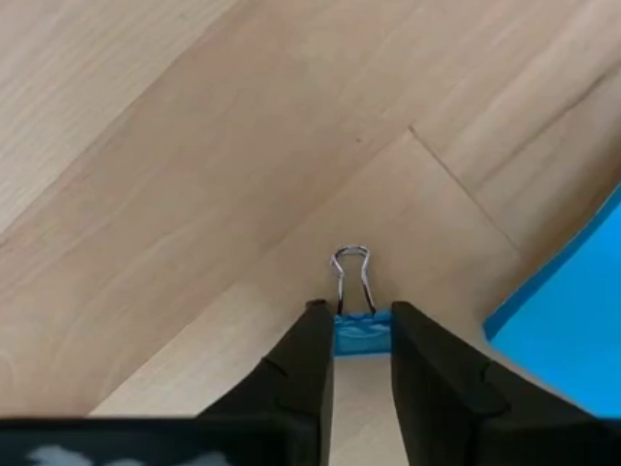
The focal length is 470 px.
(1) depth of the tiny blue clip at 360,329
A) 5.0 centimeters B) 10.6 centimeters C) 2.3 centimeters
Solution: B
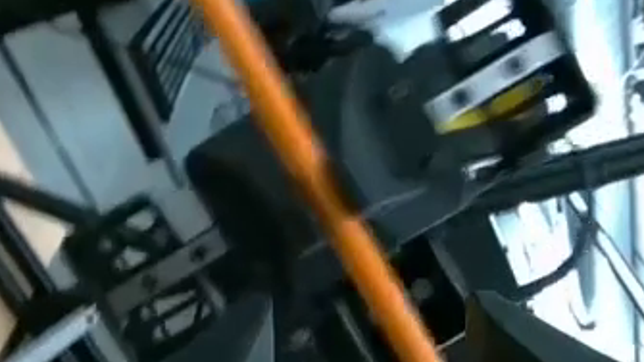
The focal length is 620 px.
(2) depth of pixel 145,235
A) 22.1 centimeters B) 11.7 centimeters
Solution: A
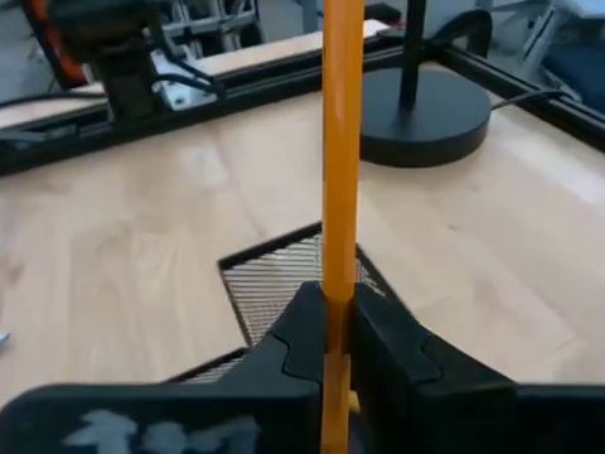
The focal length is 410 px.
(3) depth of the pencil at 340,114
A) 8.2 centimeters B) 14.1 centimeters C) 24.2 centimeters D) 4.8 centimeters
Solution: A
